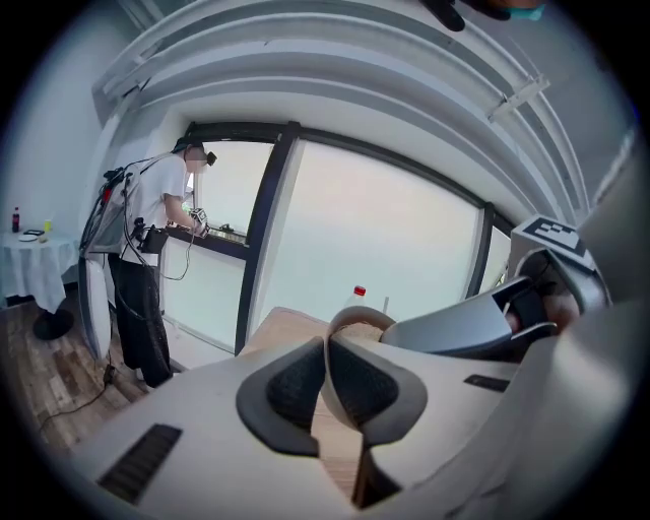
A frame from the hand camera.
Depth reading at the spot at pixel column 365, row 251?
A. 0.526 m
B. 0.953 m
B.
Find the distance between the bowl near column 358, row 317 and the camera.
A. 0.064 m
B. 0.014 m
C. 0.030 m
D. 0.135 m
D.
distance camera the spot at pixel column 236, row 160
A. 0.949 m
B. 0.292 m
C. 0.432 m
D. 0.640 m
A.
